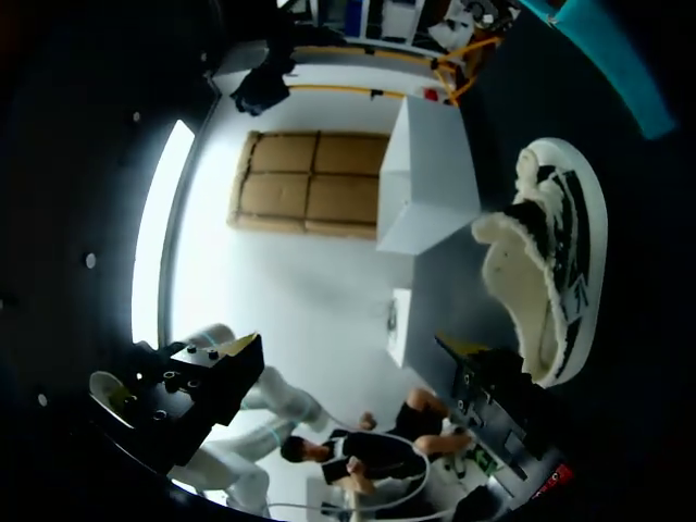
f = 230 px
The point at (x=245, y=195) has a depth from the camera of 1.55 m.
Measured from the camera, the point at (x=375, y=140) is 1.55 m away.
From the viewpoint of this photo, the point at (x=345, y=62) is 1.49 m away.
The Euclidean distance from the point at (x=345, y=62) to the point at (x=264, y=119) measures 0.90 m.
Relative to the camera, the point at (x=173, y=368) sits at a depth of 0.06 m.
